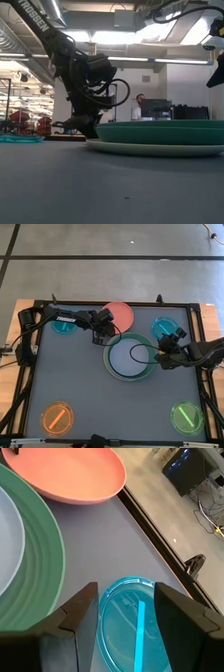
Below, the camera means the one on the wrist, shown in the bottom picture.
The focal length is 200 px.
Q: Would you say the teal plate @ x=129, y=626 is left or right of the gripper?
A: right
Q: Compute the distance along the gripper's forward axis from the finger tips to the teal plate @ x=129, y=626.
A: 134 millimetres
